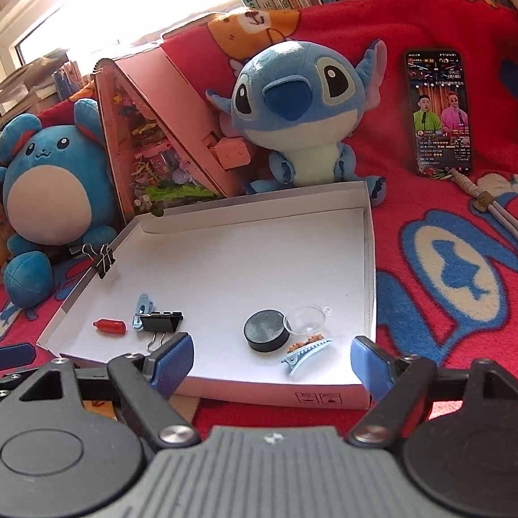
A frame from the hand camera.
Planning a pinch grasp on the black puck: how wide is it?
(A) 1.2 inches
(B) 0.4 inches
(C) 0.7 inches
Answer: A
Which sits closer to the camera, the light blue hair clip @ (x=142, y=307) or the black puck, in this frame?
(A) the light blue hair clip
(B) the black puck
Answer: B
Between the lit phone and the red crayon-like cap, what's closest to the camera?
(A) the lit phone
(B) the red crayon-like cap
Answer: B
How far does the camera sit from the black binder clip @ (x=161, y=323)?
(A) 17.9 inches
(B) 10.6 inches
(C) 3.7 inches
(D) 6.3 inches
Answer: B
